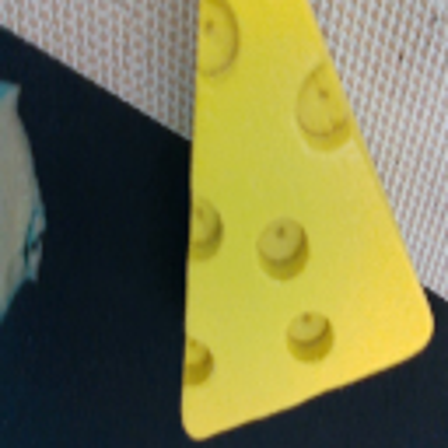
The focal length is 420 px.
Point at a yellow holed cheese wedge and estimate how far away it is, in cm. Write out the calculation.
Location: (306, 288)
Edge pixels: (193, 216), (392, 223)
Apparent size = sqrt((392 - 193)**2 + (223 - 216)**2) = 199 px
Real size ~ 3.4 cm
Distance = focal length * real size / apparent size = 420 * 3.4 / 199 = 7.2 cm
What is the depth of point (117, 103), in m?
0.090
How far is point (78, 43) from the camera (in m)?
0.085
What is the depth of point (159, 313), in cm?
11.1
